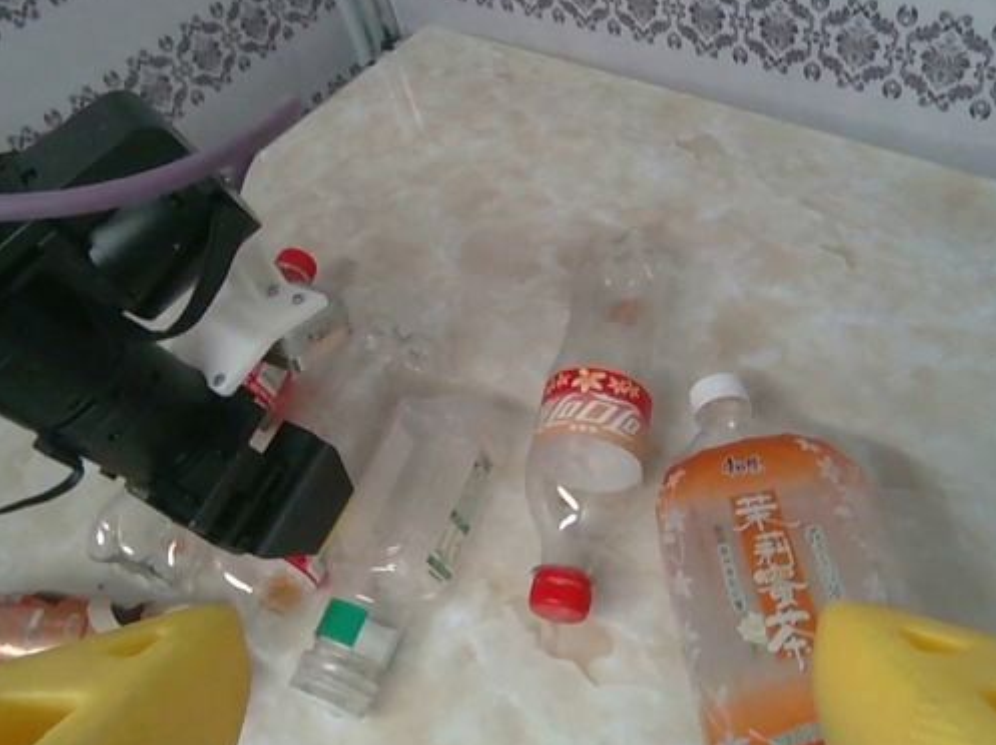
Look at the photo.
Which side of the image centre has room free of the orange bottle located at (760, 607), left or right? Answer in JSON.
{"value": "left"}
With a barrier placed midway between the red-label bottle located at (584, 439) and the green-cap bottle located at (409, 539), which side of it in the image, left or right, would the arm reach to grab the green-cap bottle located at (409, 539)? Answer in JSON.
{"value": "left"}
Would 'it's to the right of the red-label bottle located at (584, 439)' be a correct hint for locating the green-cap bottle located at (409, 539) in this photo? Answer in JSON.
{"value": "no"}
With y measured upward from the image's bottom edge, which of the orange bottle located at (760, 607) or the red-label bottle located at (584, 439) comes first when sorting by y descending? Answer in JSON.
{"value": "the red-label bottle"}
